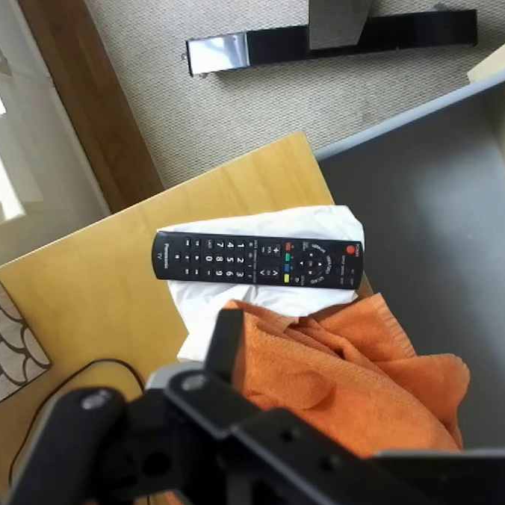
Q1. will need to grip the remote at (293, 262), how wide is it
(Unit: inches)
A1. around 1.9 in

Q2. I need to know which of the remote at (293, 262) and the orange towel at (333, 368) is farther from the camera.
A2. the remote

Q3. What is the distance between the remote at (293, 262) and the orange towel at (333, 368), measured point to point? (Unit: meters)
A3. around 0.132 m

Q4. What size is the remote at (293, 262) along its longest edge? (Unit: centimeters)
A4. around 21.3 cm

